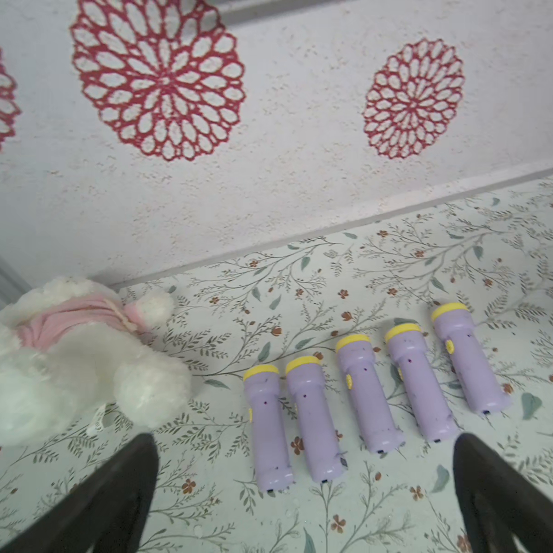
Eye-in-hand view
TCP lateral offset to the purple flashlight @ column 381, row 436 ... Right by 73mm
the purple flashlight @ column 381, row 436 along-axis offset from fingertips ... 149mm
fingertips to the white plush toy @ column 86, row 373 along approach axis ... 176mm
the white plush toy @ column 86, row 373 L/R of the gripper ... Left
